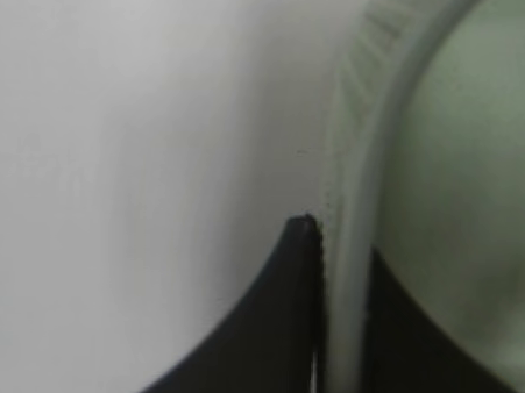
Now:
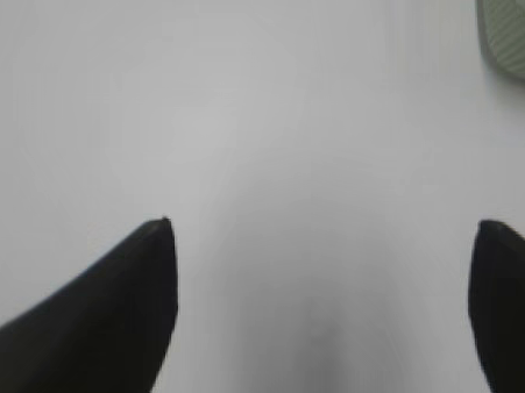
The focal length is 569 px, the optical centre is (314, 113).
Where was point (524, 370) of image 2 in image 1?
on the gripper
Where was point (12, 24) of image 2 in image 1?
out of view
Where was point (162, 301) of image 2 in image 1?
on the gripper
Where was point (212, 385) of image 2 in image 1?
out of view
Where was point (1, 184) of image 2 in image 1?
out of view
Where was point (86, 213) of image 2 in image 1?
out of view
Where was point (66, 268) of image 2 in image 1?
out of view
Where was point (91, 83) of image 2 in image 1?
out of view
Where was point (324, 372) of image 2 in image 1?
out of view
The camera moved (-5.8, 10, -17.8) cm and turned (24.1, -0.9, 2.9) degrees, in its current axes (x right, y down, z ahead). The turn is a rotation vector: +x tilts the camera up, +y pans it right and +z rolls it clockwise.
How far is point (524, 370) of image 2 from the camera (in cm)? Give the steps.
Match in image 1: it moves with the camera, so can't triangulate
Estimated depth ≈ 9.3 cm
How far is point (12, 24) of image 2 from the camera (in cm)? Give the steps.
Match in image 1: out of view, so can't triangulate
Estimated depth ≈ 37.4 cm
